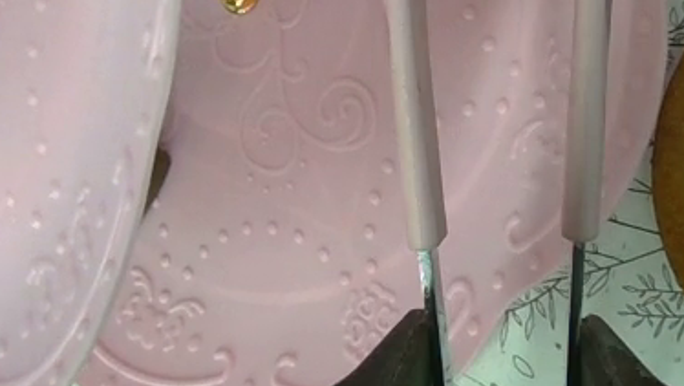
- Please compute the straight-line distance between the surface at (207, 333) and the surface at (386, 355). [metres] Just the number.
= 0.15
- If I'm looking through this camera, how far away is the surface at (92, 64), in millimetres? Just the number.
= 122
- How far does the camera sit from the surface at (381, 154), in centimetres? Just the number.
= 22
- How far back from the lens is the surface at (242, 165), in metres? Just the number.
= 0.25
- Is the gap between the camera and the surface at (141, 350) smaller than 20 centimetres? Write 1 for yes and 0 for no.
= 0
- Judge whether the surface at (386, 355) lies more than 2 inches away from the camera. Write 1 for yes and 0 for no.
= 1
